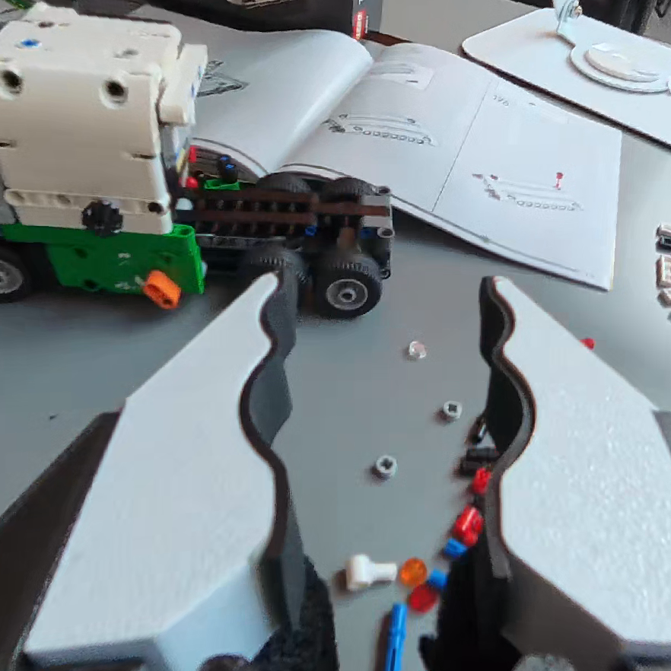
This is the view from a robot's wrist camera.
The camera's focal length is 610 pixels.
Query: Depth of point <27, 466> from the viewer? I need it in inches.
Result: about 8.7 in
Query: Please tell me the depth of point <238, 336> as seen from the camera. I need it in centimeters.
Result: about 11.3 cm
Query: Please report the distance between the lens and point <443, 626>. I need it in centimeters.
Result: about 18.3 cm
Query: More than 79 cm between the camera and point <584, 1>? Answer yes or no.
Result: yes
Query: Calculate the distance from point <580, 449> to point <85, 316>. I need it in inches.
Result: about 9.2 in
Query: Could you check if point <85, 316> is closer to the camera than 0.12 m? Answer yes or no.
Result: no
